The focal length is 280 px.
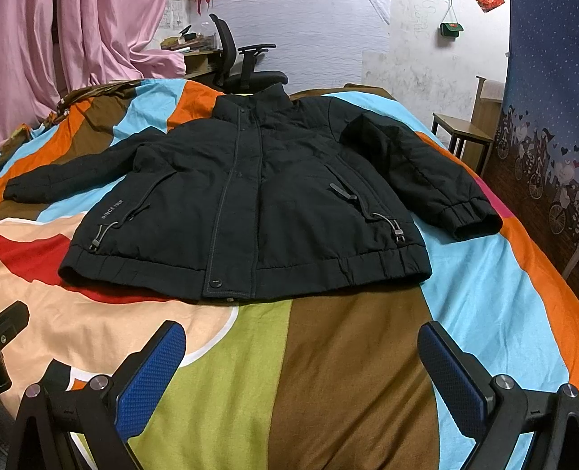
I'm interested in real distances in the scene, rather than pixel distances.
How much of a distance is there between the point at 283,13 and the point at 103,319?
2414mm

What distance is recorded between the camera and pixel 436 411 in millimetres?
225

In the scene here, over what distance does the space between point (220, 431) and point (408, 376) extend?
22.1 centimetres

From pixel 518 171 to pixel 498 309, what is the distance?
3.784ft

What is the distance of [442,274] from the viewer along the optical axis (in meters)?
0.384

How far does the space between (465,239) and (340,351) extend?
12.88 inches

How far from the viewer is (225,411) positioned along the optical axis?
0.244 meters

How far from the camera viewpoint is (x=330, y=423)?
234mm

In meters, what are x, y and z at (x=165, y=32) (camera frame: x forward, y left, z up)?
(1.463, 0.940, 1.506)

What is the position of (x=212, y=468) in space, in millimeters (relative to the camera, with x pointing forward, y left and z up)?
(192, 82, -233)

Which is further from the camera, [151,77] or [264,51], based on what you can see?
[264,51]

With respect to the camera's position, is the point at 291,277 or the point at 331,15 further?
the point at 331,15

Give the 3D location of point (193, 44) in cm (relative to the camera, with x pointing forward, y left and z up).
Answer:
(154.5, 71.0, 138.2)

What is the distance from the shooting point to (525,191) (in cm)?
94.4

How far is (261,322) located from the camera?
1.106 feet

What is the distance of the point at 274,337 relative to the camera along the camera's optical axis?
320 millimetres

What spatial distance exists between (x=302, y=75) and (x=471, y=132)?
4.954 feet

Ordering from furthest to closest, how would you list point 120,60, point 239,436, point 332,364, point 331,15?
point 331,15 → point 120,60 → point 332,364 → point 239,436

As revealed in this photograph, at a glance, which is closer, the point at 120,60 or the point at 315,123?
the point at 315,123

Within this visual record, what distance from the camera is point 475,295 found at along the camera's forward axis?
341 mm

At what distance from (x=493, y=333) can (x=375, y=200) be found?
11.98 inches

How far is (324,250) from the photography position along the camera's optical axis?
1.302 feet

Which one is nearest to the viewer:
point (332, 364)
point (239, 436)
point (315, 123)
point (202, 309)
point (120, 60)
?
point (239, 436)
